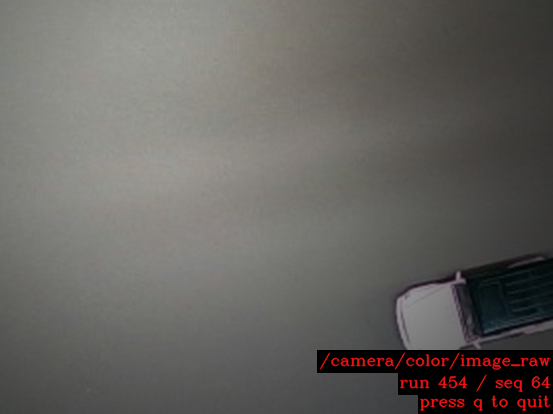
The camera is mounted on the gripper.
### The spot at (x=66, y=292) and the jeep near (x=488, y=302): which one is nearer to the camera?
The jeep near (x=488, y=302) is closest.

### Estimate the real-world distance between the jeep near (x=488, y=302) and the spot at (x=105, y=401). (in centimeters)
Estimated: 29.2 centimeters.

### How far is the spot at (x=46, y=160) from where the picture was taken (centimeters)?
The depth is 63.0 centimeters.

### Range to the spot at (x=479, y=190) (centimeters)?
Its depth is about 57.8 centimeters.

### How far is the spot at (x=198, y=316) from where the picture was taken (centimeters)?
Looks like 58.7 centimeters.

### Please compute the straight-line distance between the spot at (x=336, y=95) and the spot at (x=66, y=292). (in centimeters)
The distance is about 25.7 centimeters.

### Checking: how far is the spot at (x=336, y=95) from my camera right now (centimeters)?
Its depth is about 60.9 centimeters.

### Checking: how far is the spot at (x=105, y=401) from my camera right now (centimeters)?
58.3 centimeters, roughly.

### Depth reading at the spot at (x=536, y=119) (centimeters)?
Close to 58.3 centimeters.

